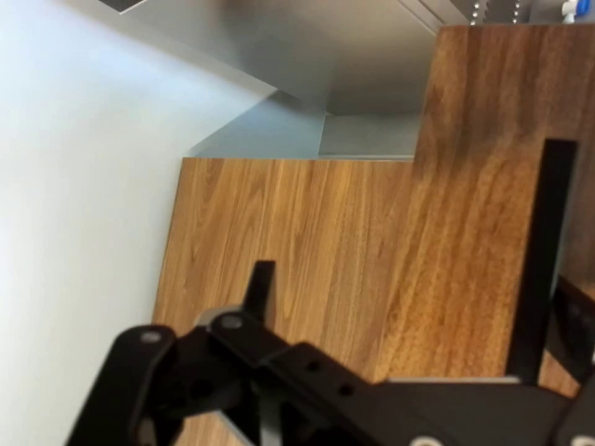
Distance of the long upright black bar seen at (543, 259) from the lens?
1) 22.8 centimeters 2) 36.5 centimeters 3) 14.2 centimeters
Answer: 3
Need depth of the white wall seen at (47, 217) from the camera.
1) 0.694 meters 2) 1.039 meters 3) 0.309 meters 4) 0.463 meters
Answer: 1
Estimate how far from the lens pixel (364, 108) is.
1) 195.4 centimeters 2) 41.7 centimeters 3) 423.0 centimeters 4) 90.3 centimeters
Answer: 4
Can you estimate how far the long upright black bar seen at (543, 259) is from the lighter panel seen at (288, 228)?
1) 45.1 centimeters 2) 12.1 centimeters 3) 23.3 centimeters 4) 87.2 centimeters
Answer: 1
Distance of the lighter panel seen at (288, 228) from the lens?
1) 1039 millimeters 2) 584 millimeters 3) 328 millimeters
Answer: 2
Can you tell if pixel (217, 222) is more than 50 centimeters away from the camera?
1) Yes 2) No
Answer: 1
